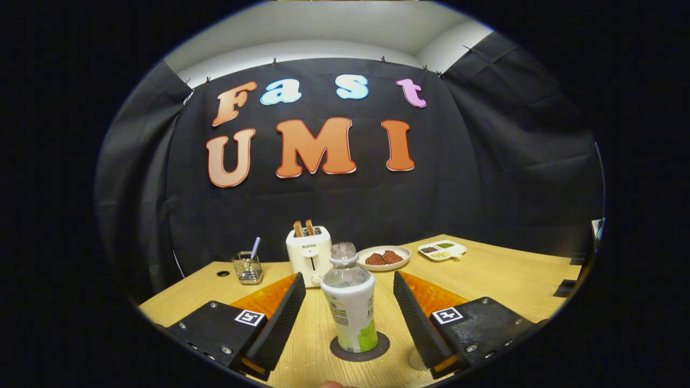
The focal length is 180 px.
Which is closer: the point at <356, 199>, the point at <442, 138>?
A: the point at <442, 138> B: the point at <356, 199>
B
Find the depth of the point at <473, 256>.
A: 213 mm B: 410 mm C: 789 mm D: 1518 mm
B
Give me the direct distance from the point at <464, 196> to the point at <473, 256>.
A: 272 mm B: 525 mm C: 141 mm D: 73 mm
B
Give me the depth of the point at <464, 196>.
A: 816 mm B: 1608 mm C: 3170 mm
A
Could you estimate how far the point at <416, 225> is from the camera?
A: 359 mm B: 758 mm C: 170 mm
B
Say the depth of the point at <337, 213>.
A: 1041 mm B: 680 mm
B
